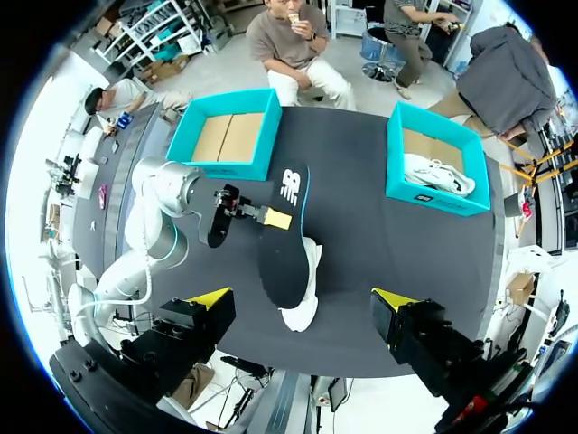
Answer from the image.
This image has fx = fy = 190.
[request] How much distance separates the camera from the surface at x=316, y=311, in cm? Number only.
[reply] 55.2
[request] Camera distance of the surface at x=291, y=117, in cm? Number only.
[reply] 64.1
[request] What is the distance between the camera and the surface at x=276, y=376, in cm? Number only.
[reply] 80.0
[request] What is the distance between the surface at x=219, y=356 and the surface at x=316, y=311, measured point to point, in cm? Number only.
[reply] 142.5
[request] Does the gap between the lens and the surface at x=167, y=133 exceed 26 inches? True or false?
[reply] True.
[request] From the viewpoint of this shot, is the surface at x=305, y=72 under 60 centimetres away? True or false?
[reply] False.
